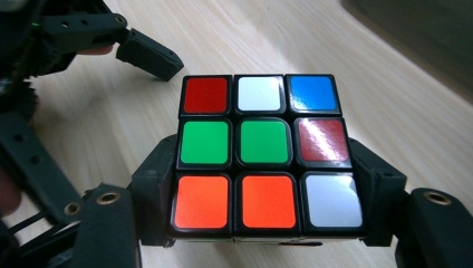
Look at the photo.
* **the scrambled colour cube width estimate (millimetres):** 50
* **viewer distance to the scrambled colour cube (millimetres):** 69
